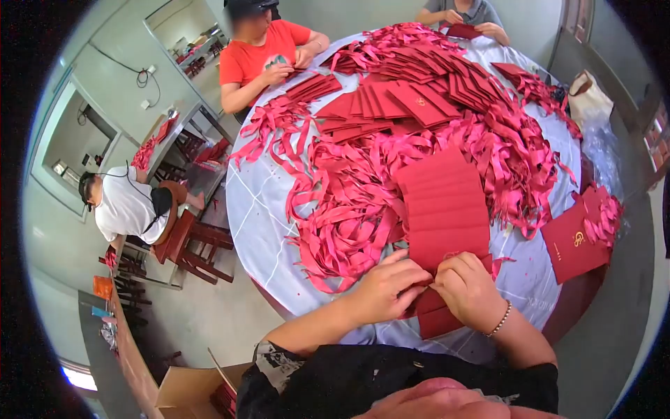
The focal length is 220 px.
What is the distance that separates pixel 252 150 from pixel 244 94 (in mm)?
358

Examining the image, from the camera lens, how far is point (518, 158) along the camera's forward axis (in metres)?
0.363

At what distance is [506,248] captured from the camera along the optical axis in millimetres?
348

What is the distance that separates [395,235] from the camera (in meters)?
0.399

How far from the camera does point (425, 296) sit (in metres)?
0.309

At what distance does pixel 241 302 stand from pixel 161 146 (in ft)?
4.501

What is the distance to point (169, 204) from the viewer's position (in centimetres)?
102.5

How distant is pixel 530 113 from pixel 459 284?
0.621m

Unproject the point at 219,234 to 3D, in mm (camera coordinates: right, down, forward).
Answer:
(-1018, 189, 1400)

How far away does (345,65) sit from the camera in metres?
0.650

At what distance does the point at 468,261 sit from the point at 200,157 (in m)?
2.424

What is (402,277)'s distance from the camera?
0.895 ft

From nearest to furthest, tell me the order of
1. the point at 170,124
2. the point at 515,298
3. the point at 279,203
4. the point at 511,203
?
the point at 515,298
the point at 511,203
the point at 279,203
the point at 170,124

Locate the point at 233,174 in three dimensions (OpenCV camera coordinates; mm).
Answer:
(-371, -111, 586)

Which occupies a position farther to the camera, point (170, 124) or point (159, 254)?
point (170, 124)

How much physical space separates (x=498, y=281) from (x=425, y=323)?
170 millimetres

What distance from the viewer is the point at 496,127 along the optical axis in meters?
0.375

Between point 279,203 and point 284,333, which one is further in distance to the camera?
point 279,203

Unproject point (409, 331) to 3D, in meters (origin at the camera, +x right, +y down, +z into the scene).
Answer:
(0.100, 0.216, 0.328)

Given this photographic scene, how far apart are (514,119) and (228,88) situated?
105.6 cm

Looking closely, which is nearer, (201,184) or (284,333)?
(284,333)

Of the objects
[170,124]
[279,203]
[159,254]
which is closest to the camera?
[279,203]

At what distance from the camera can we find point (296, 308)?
391 millimetres
